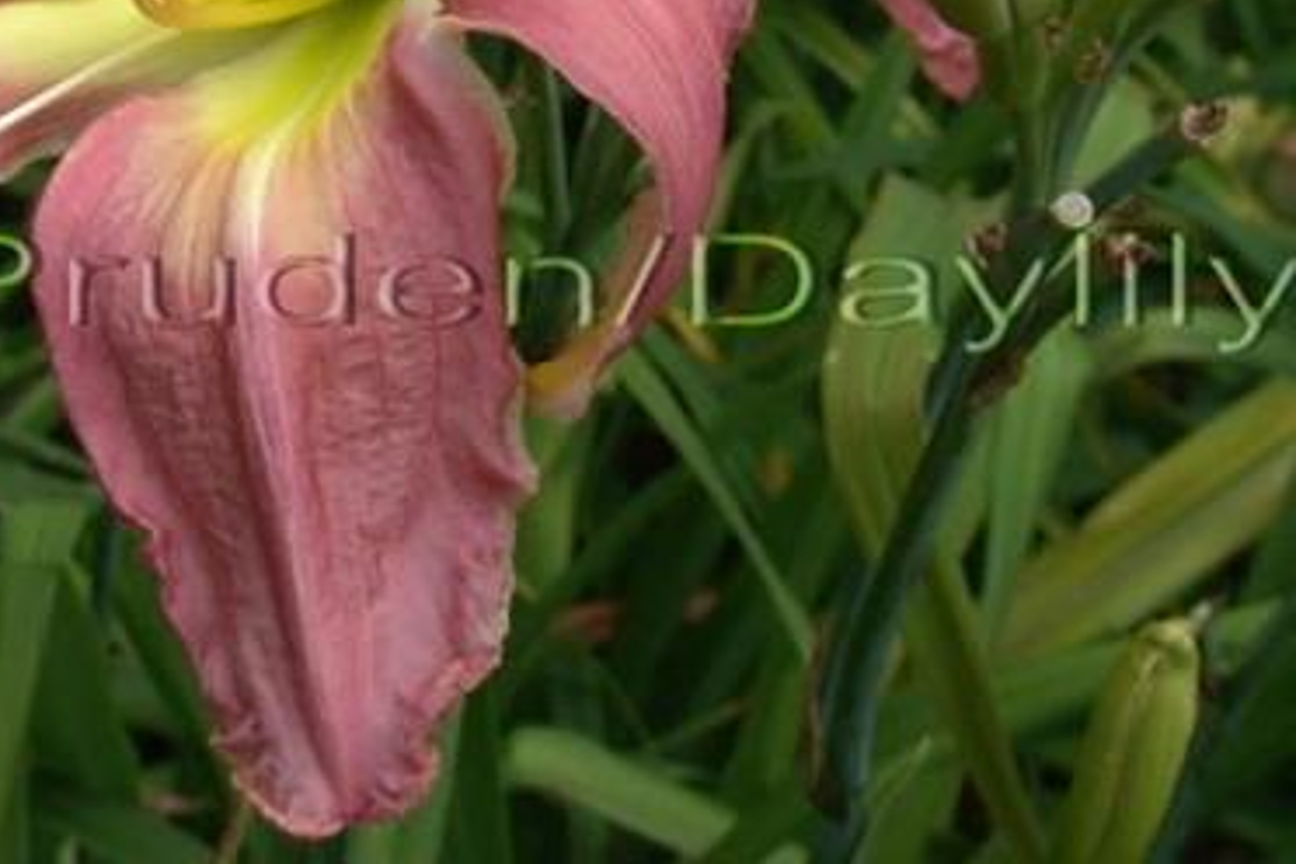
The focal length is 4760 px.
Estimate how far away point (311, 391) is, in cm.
46.2
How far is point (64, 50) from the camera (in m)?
0.51
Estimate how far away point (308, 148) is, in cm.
48.7
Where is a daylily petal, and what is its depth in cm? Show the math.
Location: (308, 398)
Endpoints: (273, 50), (350, 823)
Size in the image = √((350 - 273)² + (823 - 50)²) = 777 px
Real size ≈ 7.5 cm
Depth = focal length × real size / size in the image = 4760 × 7.5 / 777 = 45.9 cm
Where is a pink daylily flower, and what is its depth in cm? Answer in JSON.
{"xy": [259, 19], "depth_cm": 51.5}
